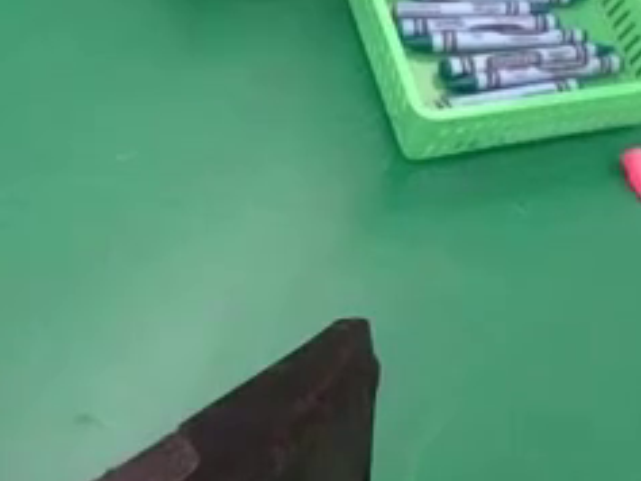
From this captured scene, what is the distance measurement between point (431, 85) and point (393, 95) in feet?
0.12

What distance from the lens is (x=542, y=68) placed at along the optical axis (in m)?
0.40

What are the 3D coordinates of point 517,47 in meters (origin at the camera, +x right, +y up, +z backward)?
(0.093, 0.091, -0.399)

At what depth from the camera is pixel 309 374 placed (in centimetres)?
9.0

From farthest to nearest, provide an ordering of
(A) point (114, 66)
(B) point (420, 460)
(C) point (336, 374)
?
(A) point (114, 66)
(B) point (420, 460)
(C) point (336, 374)

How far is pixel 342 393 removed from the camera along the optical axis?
0.09m

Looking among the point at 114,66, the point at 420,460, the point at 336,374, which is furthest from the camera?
the point at 114,66

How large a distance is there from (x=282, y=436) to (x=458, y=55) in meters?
0.34

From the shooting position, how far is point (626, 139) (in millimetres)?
401

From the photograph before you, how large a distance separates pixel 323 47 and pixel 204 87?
0.187 ft

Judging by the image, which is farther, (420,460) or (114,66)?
(114,66)

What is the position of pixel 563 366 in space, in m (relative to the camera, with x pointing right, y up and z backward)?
(0.100, -0.052, -0.349)

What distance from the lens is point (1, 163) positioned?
0.35 metres

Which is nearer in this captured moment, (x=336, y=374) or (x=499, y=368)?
(x=336, y=374)

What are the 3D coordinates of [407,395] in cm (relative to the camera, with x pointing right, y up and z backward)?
(3.4, -5.9, -33.4)

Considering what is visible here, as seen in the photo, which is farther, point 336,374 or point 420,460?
point 420,460

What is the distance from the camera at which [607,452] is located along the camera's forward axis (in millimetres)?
337

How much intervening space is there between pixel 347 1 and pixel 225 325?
0.541 feet

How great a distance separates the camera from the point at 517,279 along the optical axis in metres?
0.36

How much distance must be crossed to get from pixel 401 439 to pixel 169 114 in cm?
15.9

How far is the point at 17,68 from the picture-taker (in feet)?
1.19

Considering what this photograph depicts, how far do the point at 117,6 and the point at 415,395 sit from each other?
204 mm

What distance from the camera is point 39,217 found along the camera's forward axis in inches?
13.42
